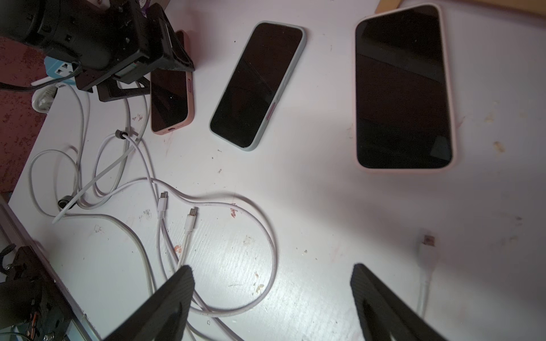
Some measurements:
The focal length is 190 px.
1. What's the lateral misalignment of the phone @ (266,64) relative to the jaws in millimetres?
6 millimeters to the left
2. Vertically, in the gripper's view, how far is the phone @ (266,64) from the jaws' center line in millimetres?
89 millimeters up
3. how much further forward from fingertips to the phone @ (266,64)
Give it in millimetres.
201 millimeters
